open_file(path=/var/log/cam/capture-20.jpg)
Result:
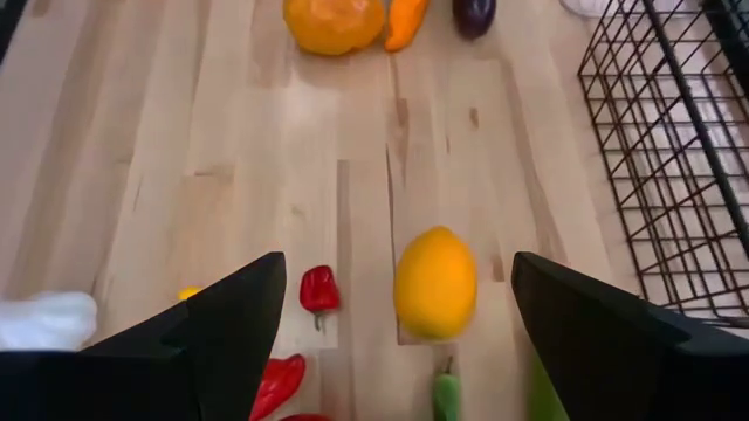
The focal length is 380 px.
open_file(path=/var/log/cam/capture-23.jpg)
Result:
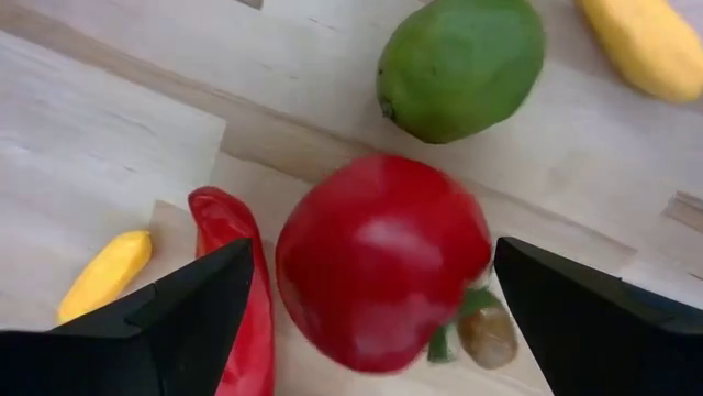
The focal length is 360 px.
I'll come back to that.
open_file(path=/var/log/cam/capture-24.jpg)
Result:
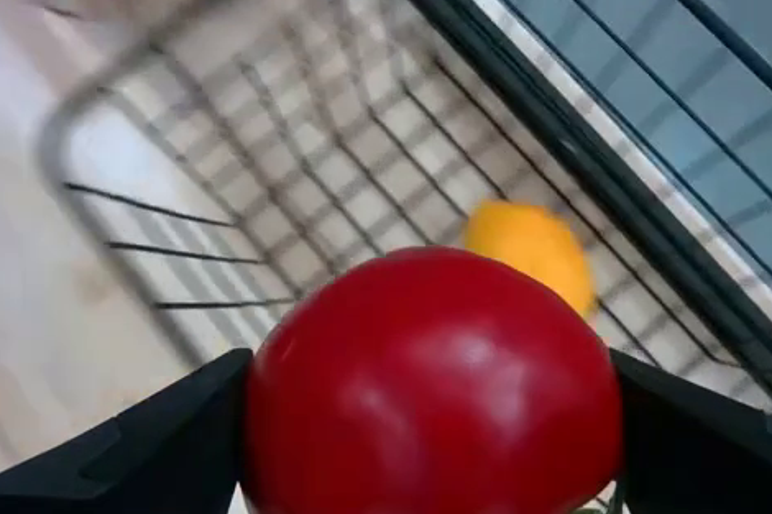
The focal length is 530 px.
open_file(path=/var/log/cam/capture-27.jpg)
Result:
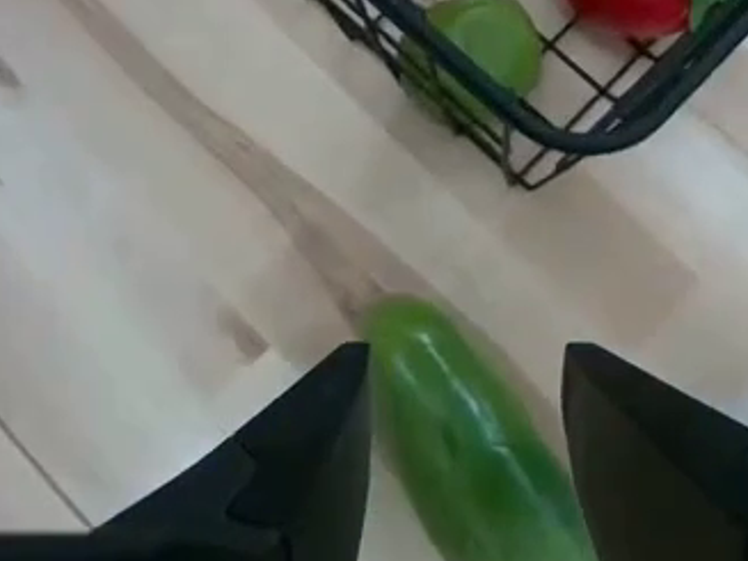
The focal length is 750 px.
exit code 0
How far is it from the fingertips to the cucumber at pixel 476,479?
5.0 in
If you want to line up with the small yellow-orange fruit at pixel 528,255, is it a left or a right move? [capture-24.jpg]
right
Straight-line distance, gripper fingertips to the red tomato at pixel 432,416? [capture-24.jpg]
1.4 in
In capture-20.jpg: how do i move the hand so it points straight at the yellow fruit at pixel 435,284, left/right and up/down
1.2 in to the right / 3.0 in down
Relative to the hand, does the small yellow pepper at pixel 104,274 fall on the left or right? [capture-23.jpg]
left
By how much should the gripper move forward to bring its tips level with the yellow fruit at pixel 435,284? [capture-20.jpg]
4.5 in
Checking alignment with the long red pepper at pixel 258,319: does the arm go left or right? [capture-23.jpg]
left
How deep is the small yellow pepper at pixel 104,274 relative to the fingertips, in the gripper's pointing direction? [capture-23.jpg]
1.3 in
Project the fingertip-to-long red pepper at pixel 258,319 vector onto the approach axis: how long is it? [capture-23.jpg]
0.6 in
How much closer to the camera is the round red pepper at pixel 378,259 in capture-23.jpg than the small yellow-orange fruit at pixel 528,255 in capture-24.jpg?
6.1 in
